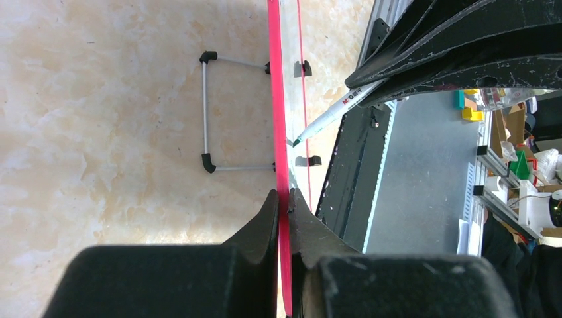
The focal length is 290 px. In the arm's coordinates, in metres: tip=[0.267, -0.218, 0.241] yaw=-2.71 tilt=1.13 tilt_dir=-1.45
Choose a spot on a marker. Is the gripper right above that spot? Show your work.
Marker: pixel (358, 94)
Spot straight below the gripper: (181, 201)
Gap right in the picture ≈ 0.059 m
Gap up in the picture ≈ 0.070 m
Picture right, in the arm's axes = (cos(yaw), sin(yaw)) = (cos(-2.71), sin(-2.71)) = (-0.908, -0.418)
Picture up, in the arm's axes = (-sin(yaw), cos(yaw)) = (0.418, -0.908)
Move = gap right × picture right + gap up × picture up = 0.059 × (-0.908, -0.418) + 0.070 × (0.418, -0.908) = (-0.024, -0.088) m
Goal = tip + move = (0.267, -0.218) + (-0.024, -0.088) = (0.243, -0.306) m
Distance to move = √((-0.024)² + (-0.088)²) = 0.091 m
Lined up (within 0.02 m)? 0.091 ≥ 0.02, so no
